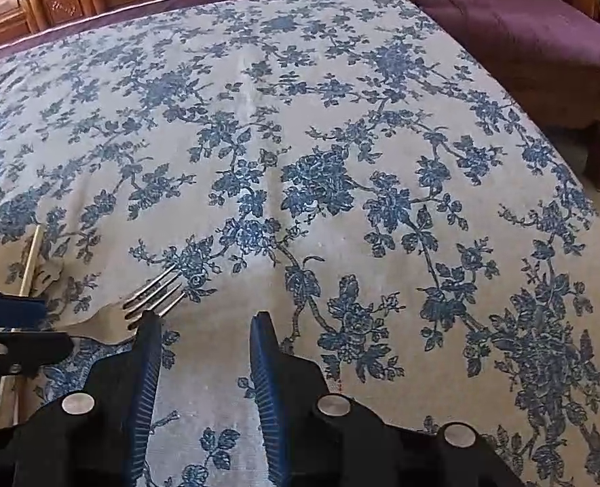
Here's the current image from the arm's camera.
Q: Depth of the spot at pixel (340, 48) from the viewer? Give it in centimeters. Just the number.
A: 41.2
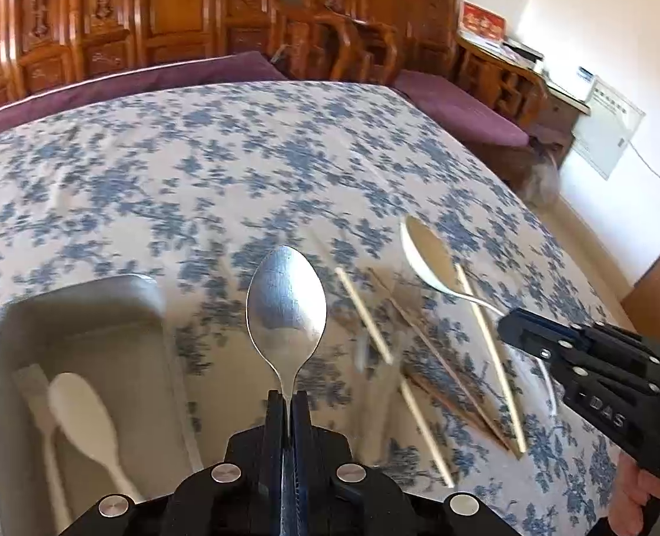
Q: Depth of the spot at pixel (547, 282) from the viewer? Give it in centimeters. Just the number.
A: 38.9
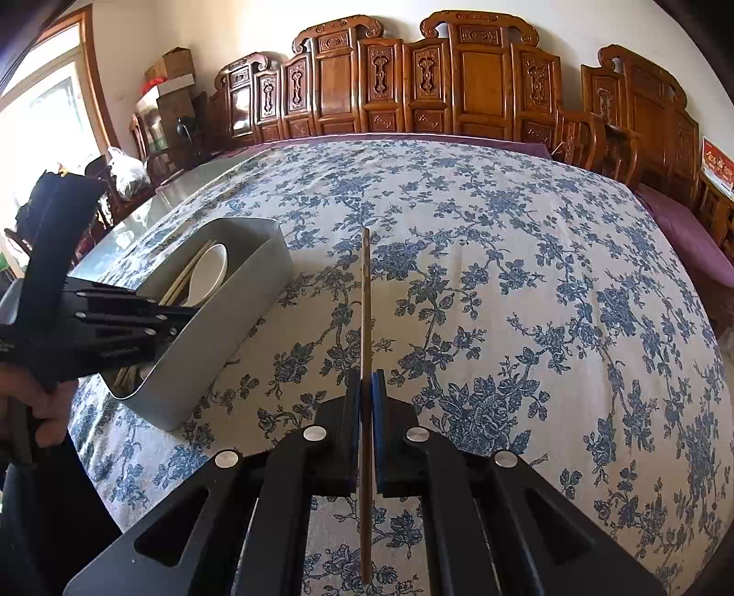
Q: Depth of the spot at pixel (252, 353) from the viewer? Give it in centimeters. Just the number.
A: 21.3
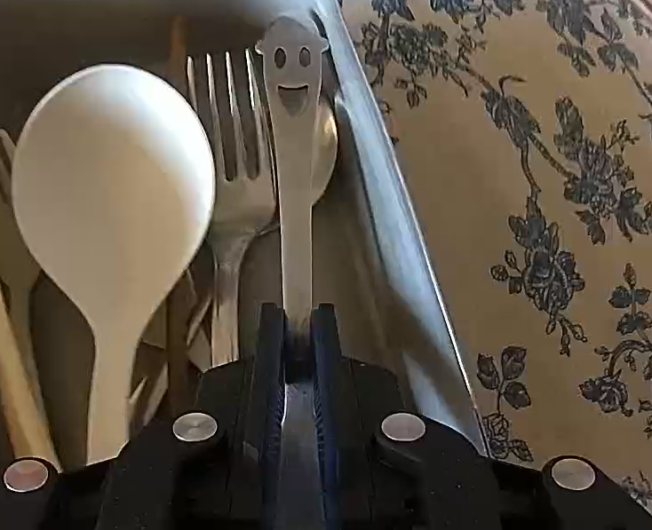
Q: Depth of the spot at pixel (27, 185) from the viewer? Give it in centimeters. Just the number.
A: 12.6
